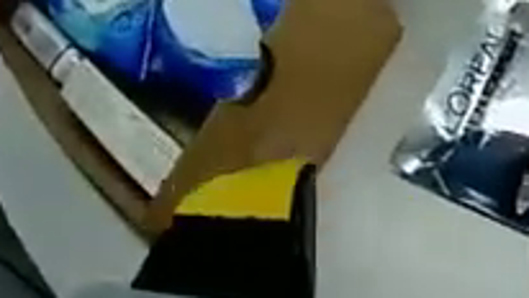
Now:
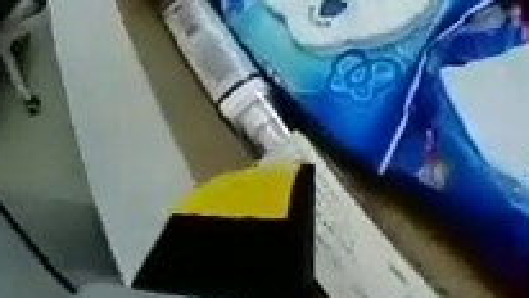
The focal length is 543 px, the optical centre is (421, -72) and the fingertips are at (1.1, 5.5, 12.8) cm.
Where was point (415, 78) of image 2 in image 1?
[151, 13]
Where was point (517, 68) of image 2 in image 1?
out of view
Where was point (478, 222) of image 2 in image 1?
[179, 82]
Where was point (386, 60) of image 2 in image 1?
[142, 12]
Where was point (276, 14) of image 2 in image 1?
[78, 4]
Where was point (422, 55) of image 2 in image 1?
out of view
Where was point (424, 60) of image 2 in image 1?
[156, 1]
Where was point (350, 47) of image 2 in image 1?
[120, 10]
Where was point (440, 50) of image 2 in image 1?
out of view
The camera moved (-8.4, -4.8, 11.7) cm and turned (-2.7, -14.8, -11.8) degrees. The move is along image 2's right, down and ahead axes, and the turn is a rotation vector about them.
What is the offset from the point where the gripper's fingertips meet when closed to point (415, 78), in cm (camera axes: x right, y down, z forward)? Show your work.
Match in image 1: (151, 13)
Lens distortion: large, but it has little effect on this depth
With the camera's turn undone = (151, 13) rotated by (2.7, 14.8, 11.8) degrees = (301, -57)
Parallax in y = -57 − 78 = -135 px
Pixels from centre = -57 − (-72) = 15 px
Depth = (focal length × move down − pixels from centre × move ahead) / parallax = (543 × (-4.8) − 15 × 11.7) / (-135) = (-2606.4 − 175.5) / (-135) = -2781.9 / (-135) = 20.6 cm
Right of the camera ≈ -0.2 cm
Down from the camera ≈ 5.9 cm
Offset = (right, down, depth) − fingertips = (-0.2, 5.9, 20.6) − (1.1, 5.5, 12.8) = (-1.3, 0.4, 7.8) cm
Between the fingers? no
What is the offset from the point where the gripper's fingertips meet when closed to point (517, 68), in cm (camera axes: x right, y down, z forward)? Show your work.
Match in image 1: out of view, so can't triangulate
Depth by eye ≈ 18.8 cm
Right of the camera ≈ 3.5 cm
Down from the camera ≈ 5.0 cm
Offset = (right, down, depth) − fingertips = (3.5, 5.0, 18.8) − (1.1, 5.5, 12.8) = (2.4, -0.5, 6.0) cm
Between the fingers? no
